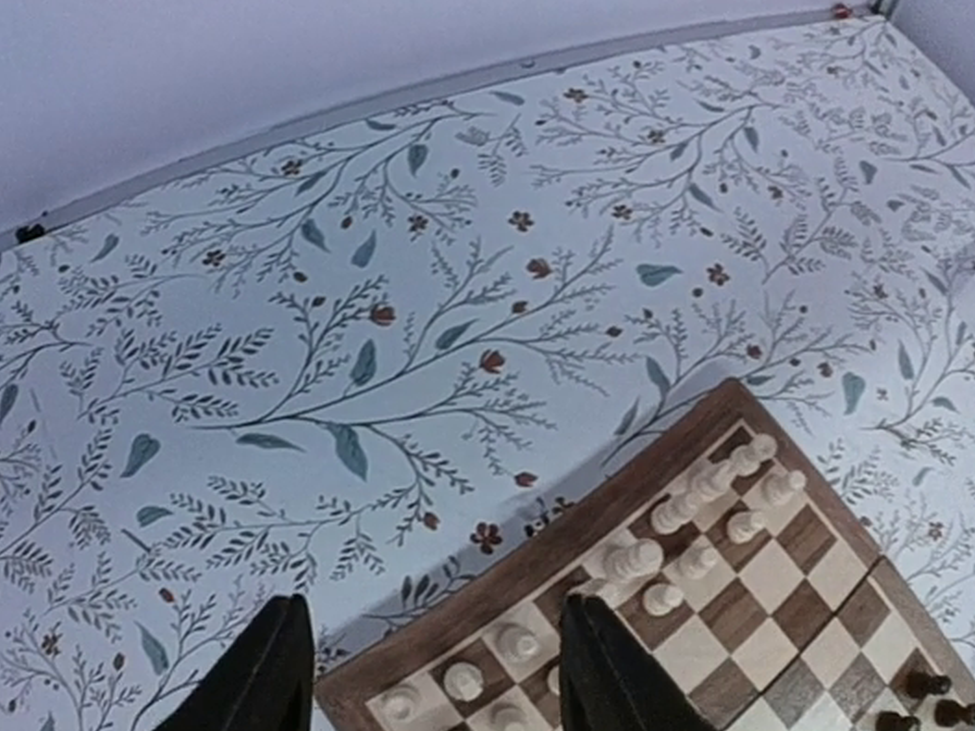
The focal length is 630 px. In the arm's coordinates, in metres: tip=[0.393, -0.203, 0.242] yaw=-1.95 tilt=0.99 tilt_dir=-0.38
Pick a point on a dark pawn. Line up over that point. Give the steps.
Dark pawn: at (890, 722)
Spot straight below the gripper: (437, 642)
Error right in the picture ≈ 0.246 m
Error up in the picture ≈ -0.079 m
Picture right, in the arm's axes = (cos(yaw), sin(yaw)) = (cos(-1.95), sin(-1.95)) = (-0.370, -0.929)
Picture up, in the arm's axes = (-sin(yaw), cos(yaw)) = (0.929, -0.370)
Move = error right · picture right + error up · picture up = 0.246 · (-0.370, -0.929) + (-0.079) · (0.929, -0.370) = (-0.164, -0.199) m
Target = tip + move = (0.393, -0.203) + (-0.164, -0.199) = (0.229, -0.402) m
Length of the move = √((-0.164)² + (-0.199)²) = 0.258 m
Lined up before moving (within 0.02 m)? 0.258 ≥ 0.02, so no
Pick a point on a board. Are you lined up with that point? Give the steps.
Board: at (796, 639)
Spot straight below the gripper: (437, 642)
Error right in the picture ≈ 0.188 m
Error up in the picture ≈ -0.018 m
Picture right, in the arm's axes = (cos(yaw), sin(yaw)) = (cos(-1.95), sin(-1.95)) = (-0.370, -0.929)
Picture up, in the arm's axes = (-sin(yaw), cos(yaw)) = (0.929, -0.370)
Move = error right · picture right + error up · picture up = 0.188 · (-0.370, -0.929) + (-0.018) · (0.929, -0.370) = (-0.086, -0.168) m
Target = tip + move = (0.393, -0.203) + (-0.086, -0.168) = (0.307, -0.371) m
Length of the move = √((-0.086)² + (-0.168)²) = 0.189 m
Lined up (within 0.02 m)? 0.189 ≥ 0.02, so no
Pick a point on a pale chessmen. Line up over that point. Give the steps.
Pale chessmen: at (631, 563)
Spot straight below the gripper: (437, 642)
Error right in the picture ≈ 0.089 m
Error up in the picture ≈ 0.031 m
Picture right, in the arm's axes = (cos(yaw), sin(yaw)) = (cos(-1.95), sin(-1.95)) = (-0.370, -0.929)
Picture up, in the arm's axes = (-sin(yaw), cos(yaw)) = (0.929, -0.370)
Move = error right · picture right + error up · picture up = 0.089 · (-0.370, -0.929) + 0.031 · (0.929, -0.370) = (-0.004, -0.094) m
Target = tip + move = (0.393, -0.203) + (-0.004, -0.094) = (0.389, -0.297) m
Length of the move = √((-0.004)² + (-0.094)²) = 0.094 m
Lined up before moving (within 0.02 m)? 0.094 ≥ 0.02, so no
